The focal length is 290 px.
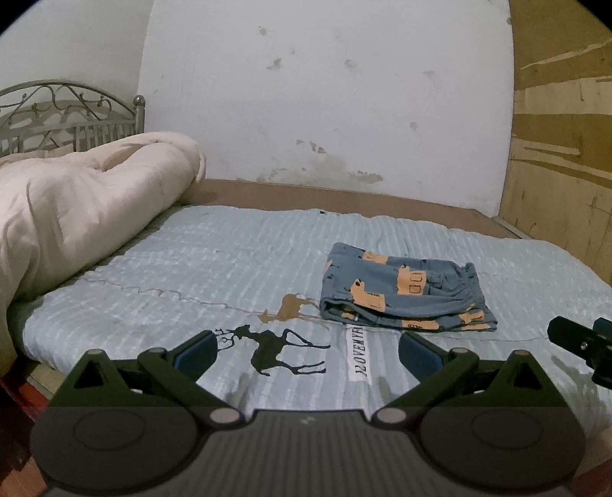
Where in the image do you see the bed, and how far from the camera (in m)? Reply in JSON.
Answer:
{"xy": [230, 268], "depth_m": 0.416}

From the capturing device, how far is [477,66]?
105.9 centimetres

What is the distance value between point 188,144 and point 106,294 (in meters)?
0.705

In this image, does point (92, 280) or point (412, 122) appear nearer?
point (92, 280)

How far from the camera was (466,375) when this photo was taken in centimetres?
7.7

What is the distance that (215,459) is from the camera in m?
0.043

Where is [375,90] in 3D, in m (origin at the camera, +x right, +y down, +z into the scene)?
(0.344, -0.903, 1.238)

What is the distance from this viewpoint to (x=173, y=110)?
141.6 cm

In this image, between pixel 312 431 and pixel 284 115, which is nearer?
pixel 312 431

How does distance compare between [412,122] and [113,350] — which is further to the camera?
[412,122]

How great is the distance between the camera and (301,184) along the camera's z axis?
1508 mm

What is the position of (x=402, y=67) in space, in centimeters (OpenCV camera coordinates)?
(49.2, -103.1, 115.9)

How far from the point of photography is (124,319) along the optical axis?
0.277m

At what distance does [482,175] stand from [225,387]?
1.627 m

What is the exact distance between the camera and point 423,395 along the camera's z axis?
0.068 meters

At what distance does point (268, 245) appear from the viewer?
519 mm

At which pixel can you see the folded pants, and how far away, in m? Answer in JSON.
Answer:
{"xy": [406, 294], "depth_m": 0.338}

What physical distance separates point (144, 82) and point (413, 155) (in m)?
1.757

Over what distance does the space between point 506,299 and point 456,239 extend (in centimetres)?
24.9
